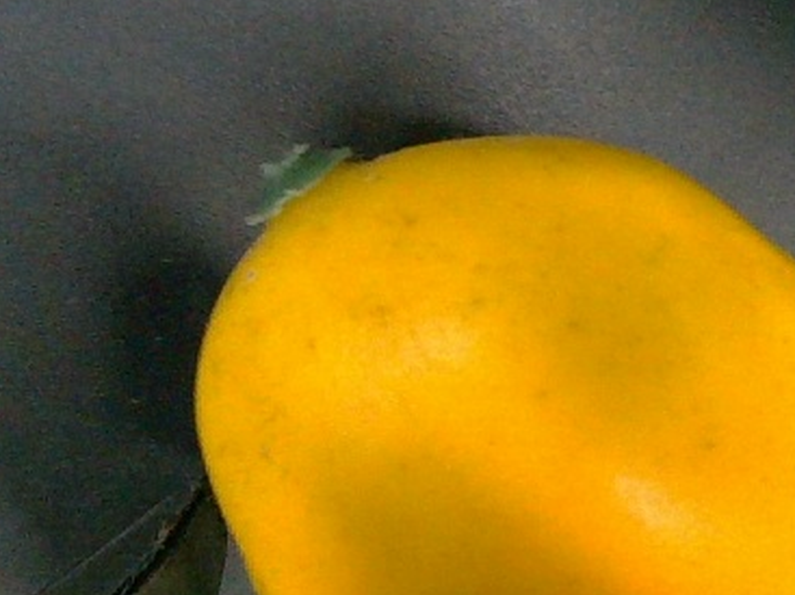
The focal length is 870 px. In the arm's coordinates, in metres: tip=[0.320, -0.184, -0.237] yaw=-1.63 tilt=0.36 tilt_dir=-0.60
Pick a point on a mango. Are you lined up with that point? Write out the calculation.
Mango: at (596, 487)
Going straight down, the gripper lands at: (558, 496)
Error right in the image ≈ -0.006 m (as if seen from straight overhead; perspective puts the point's pixel right of the landing spot)
Error up in the image ≈ 0.015 m
Image right, in the arm's axes = (cos(yaw), sin(yaw)) = (cos(-1.63), sin(-1.63)) = (-0.059, -0.998)
Image up, in the arm's axes = (-sin(yaw), cos(yaw)) = (0.998, -0.059)
Move = error right · image right + error up · image up = -0.006 · (-0.059, -0.998) + 0.015 · (0.998, -0.059) = (0.015, 0.005) m
Goal = tip + move = (0.320, -0.184) + (0.015, 0.005) = (0.335, -0.179) m
Length of the move = √(0.015² + 0.005²) = 0.016 m
Lined up (within 0.02 m)? 0.016 < 0.02, so yes
